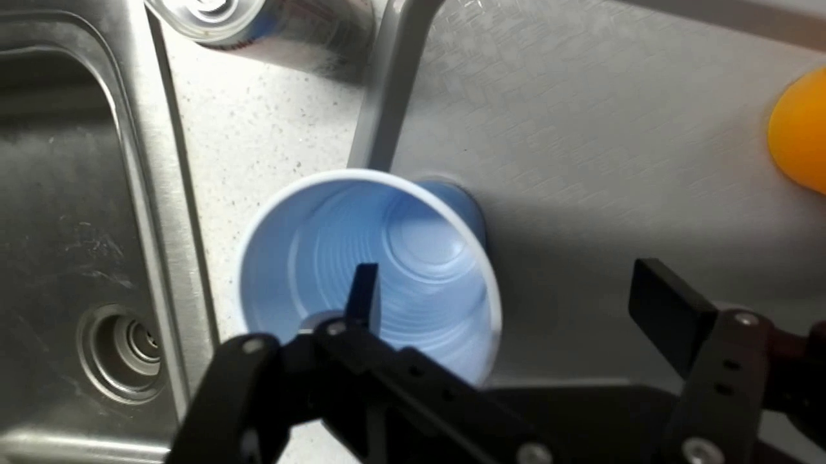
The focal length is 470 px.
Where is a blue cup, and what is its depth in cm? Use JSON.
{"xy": [353, 216], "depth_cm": 22.8}
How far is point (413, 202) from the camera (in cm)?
26.2
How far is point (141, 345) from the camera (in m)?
0.53
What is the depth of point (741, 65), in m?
0.22
